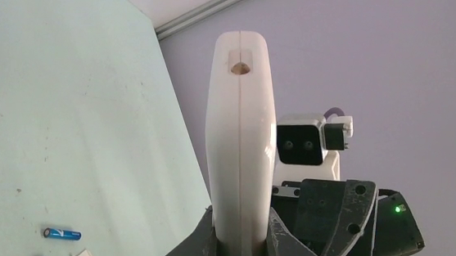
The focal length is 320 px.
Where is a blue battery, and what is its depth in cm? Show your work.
Pixel: (54, 233)
Opposite edges: (43, 232), (80, 236)
Apparent size = √((80 − 43)² + (236 − 232)²) = 37 px
Real size ≈ 4.1 cm
Depth = focal length × real size / apparent size = 320 × 4.1 / 37 = 35.5 cm
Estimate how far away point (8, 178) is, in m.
0.333
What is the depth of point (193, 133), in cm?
91.9
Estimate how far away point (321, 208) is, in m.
0.243
